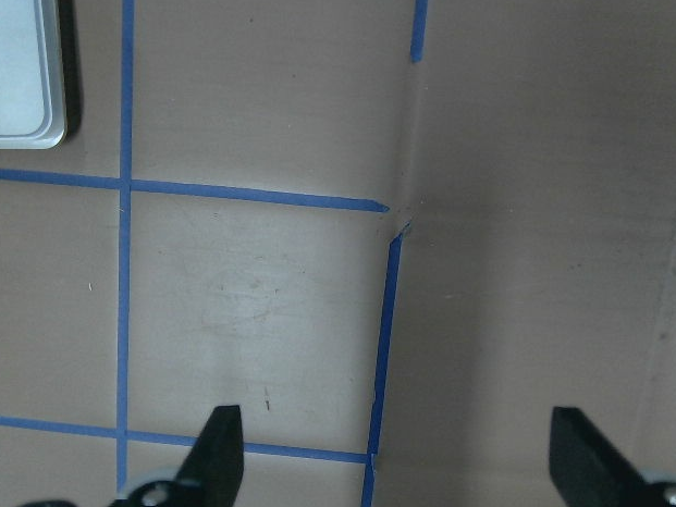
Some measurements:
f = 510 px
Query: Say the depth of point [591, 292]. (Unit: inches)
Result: I'd estimate 17.5 inches.
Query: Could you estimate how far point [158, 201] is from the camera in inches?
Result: I'd estimate 17.5 inches.
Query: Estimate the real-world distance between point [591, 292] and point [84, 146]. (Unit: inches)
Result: Looks like 18.0 inches.
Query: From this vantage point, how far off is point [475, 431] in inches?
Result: Its depth is about 18.8 inches.
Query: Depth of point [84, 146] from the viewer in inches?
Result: Its depth is about 17.2 inches.
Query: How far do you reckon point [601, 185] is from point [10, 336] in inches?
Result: That's roughly 21.5 inches.
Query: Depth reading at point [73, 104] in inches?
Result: Approximately 16.9 inches.
